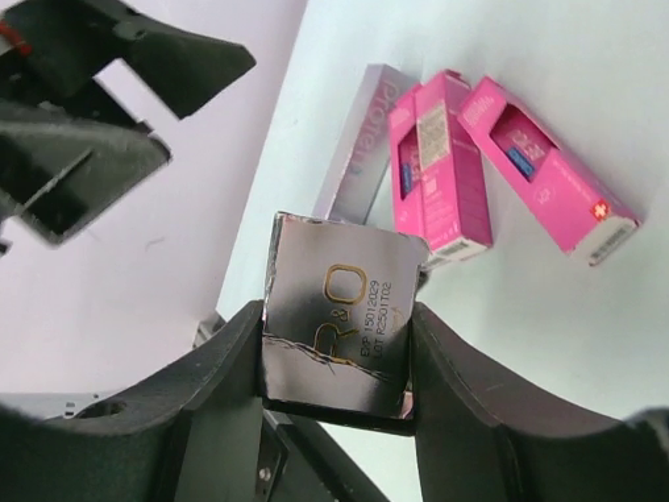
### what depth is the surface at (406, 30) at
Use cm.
55.8 cm

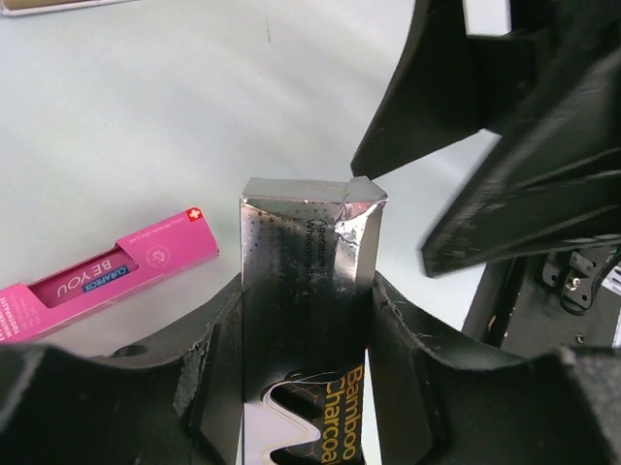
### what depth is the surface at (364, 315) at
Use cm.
12.7 cm

